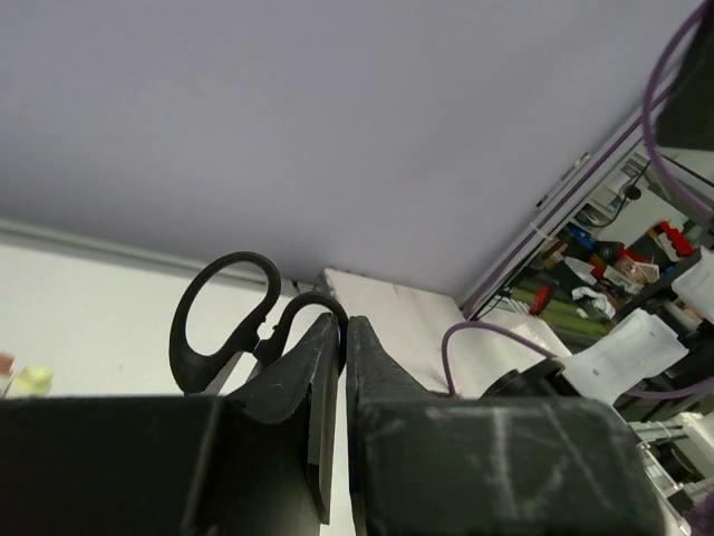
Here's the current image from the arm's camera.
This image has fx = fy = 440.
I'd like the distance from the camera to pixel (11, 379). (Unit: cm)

Roughly 16 centimeters from the viewpoint.

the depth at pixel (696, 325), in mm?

About 469 millimeters from the camera.

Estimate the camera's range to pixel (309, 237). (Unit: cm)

Depth: 54 centimeters.

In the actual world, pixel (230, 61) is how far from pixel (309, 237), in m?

Close to 0.22 meters.

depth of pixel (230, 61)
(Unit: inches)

That's 15 inches.

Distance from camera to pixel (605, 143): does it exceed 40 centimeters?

yes

